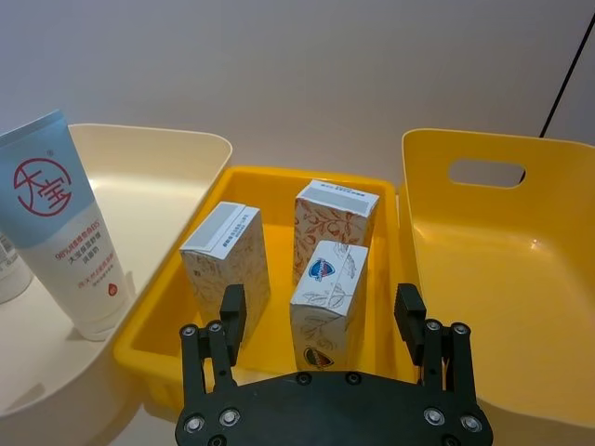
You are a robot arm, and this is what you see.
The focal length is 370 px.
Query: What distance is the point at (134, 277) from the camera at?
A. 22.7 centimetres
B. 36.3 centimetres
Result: B.
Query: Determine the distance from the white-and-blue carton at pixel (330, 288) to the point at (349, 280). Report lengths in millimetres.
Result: 14 millimetres.
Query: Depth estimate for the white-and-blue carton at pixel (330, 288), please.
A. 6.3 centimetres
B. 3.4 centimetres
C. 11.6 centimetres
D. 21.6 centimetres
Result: D.
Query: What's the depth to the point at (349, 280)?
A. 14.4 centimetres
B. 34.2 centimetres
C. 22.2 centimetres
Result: C.
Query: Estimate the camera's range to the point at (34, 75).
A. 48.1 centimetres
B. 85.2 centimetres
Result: A.
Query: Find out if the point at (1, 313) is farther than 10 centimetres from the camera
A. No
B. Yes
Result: B.
